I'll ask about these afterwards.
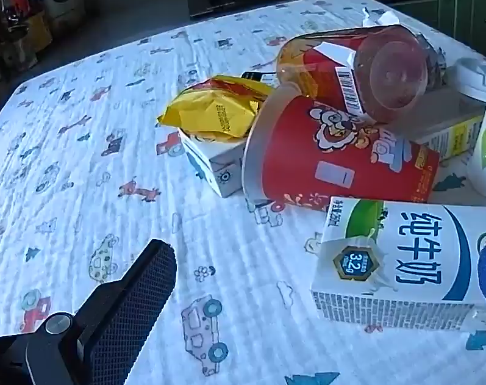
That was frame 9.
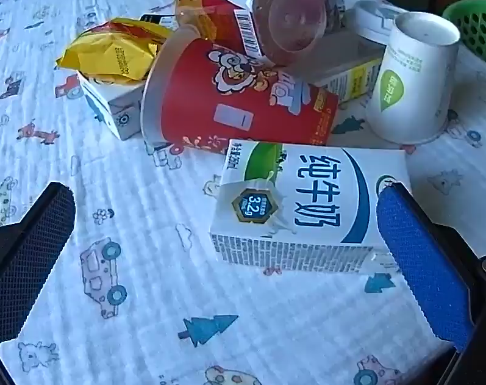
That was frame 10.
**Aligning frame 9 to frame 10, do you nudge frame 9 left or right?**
Left.

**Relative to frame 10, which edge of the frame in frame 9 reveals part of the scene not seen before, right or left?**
Left.

